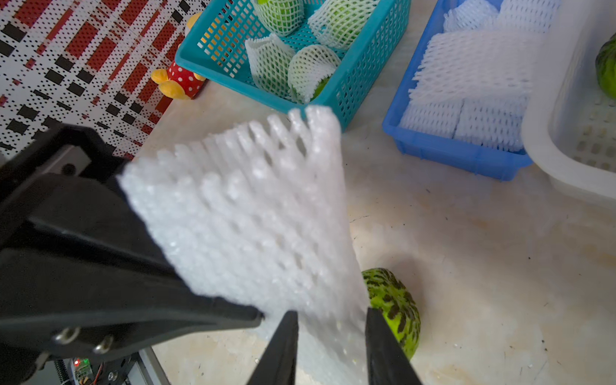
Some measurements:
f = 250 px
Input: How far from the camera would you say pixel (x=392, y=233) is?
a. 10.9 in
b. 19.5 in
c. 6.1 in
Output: a
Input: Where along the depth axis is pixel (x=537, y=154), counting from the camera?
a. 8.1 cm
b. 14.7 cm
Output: b
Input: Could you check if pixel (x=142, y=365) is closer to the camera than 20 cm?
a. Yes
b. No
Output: b
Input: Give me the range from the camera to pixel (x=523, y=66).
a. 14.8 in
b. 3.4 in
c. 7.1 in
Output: c
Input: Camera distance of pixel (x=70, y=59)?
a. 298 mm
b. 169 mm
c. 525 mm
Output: c
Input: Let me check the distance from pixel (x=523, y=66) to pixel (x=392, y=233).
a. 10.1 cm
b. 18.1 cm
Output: b
